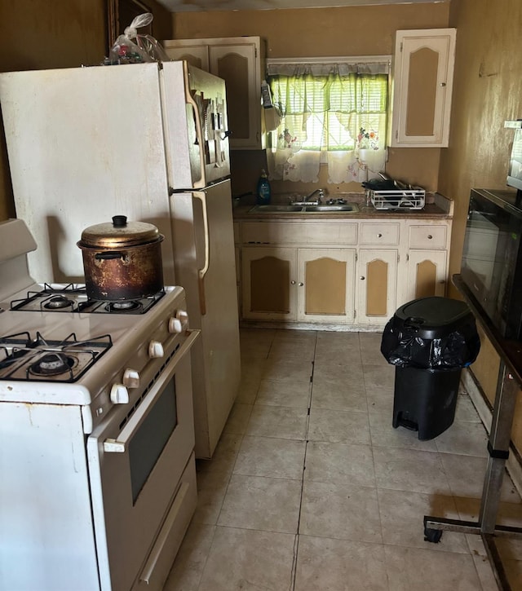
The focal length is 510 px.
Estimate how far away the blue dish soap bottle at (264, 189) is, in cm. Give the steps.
Edge pixels: (263, 169), (263, 205)
Real size ~ 28.7 cm
Apparent size = 205 - 169 = 36 px
Distance from the camera = focal length * real size / apparent size = 510 * 28.7 / 36 = 406.6 cm
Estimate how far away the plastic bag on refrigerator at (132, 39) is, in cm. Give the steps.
Edge pixels: (104, 59), (168, 59)
Real size ~ 24.5 cm
Apparent size = 168 - 104 = 64 px
Distance from the camera = focal length * real size / apparent size = 510 * 24.5 / 64 = 195.2 cm
